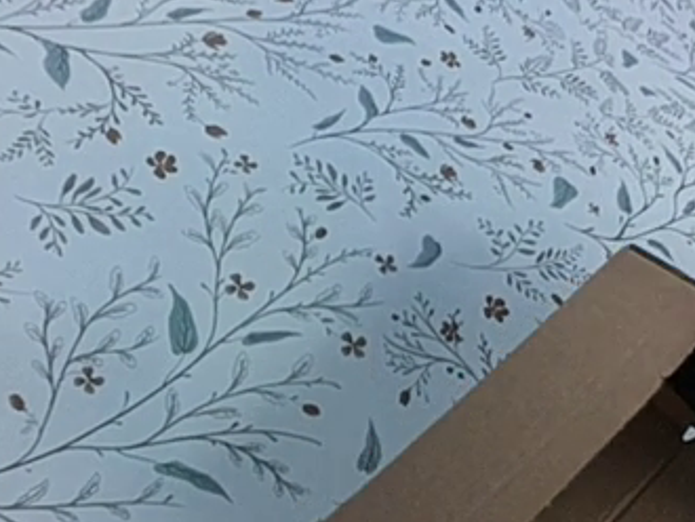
Which one is closer to the lens, pixel [241, 207] or pixel [550, 354], in this image?
pixel [550, 354]
Let me know the depth of pixel [580, 51]. Measure in millimetres.
581 mm
Which of these is closer to the viewer: pixel [11, 291] or pixel [689, 369]?
pixel [689, 369]
